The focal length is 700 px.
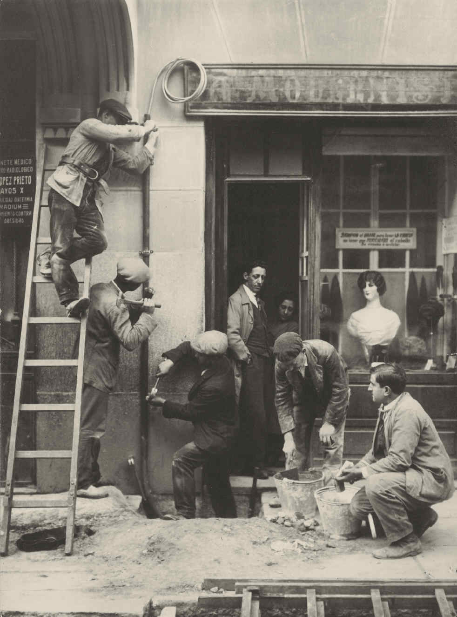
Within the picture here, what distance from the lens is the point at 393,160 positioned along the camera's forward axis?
7.51 m

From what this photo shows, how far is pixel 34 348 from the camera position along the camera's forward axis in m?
7.21

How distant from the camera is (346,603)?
4633 mm

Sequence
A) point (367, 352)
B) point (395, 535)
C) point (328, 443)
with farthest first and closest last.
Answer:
1. point (367, 352)
2. point (328, 443)
3. point (395, 535)

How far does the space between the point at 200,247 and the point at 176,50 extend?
1.95 m

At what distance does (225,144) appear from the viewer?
7.34 metres

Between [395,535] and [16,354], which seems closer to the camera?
[395,535]

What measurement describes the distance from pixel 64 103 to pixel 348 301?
11.7 ft

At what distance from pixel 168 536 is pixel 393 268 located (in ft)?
12.1

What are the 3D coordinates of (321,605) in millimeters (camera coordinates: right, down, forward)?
(603, 1928, 4570)

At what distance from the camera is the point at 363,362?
754 centimetres

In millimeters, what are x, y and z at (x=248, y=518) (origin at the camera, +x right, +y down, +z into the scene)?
(179, 1864, 6234)

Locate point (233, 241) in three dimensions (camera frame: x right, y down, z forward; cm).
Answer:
(7, -89, 939)

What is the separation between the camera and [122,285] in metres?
6.53

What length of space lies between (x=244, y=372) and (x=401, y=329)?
175 cm

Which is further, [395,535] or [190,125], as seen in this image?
[190,125]

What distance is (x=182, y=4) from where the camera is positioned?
6906mm

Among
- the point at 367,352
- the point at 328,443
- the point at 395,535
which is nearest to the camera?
the point at 395,535

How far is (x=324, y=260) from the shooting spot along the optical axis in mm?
7547

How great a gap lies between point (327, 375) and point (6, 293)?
3.37 m

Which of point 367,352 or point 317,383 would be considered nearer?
point 317,383

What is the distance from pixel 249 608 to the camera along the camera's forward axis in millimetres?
4484

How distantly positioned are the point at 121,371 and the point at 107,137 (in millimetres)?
2302
